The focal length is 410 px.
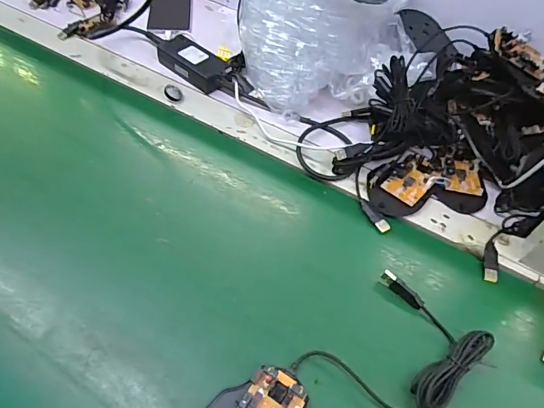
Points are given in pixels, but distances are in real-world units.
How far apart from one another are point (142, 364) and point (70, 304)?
0.092 metres

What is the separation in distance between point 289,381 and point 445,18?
0.526 meters

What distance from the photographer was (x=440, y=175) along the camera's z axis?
52.2 cm

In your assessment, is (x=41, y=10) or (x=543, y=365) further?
(x=41, y=10)

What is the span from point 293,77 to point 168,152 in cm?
19.6

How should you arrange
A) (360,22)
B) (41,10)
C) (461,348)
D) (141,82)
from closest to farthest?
(461,348)
(360,22)
(141,82)
(41,10)

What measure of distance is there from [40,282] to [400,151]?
429 mm

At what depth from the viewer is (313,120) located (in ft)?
1.894

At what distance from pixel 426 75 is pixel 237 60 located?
270mm

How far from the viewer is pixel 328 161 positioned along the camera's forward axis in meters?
0.532

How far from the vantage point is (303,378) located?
364 mm

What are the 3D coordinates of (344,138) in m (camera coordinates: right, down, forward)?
(0.098, -0.092, 0.578)

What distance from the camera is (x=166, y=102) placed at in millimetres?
572

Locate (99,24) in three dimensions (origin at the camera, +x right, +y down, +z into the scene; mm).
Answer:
(-286, -298, 663)

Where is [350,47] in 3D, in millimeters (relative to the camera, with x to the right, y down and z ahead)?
(102, -209, 550)

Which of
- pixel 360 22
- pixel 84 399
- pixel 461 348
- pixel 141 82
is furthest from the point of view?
pixel 141 82

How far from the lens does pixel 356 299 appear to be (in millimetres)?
428

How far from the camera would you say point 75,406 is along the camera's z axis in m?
0.338

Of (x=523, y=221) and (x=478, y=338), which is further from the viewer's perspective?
(x=523, y=221)

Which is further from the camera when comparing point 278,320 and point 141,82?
point 141,82

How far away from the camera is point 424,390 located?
35.3 centimetres

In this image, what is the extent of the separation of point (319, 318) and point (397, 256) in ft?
0.379

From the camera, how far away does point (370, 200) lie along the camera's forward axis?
49.7 cm
